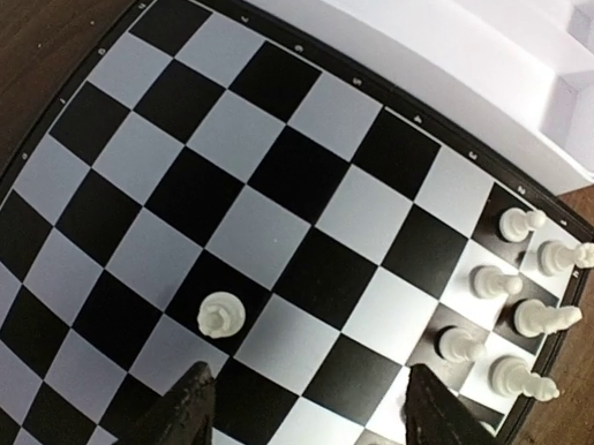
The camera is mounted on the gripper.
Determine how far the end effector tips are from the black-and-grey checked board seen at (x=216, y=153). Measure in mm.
From the end effector fingertips to the black-and-grey checked board seen at (x=216, y=153) it is 102 mm.
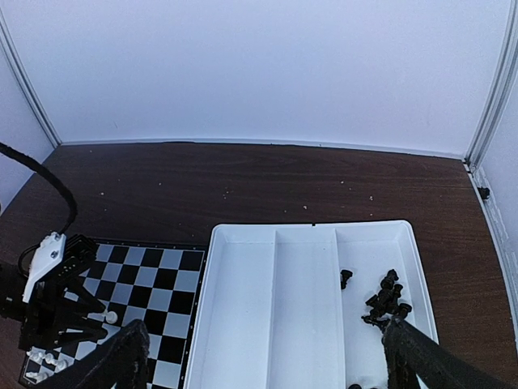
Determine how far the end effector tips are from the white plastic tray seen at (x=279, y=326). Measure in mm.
From the end effector fingertips to the white plastic tray seen at (x=279, y=326) it is 236 mm.
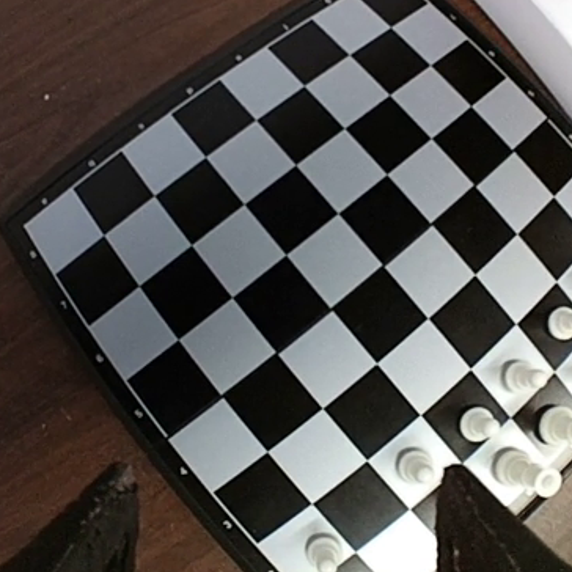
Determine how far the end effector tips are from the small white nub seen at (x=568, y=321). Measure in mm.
From the end effector fingertips to the small white nub seen at (x=568, y=321) it is 185 mm.
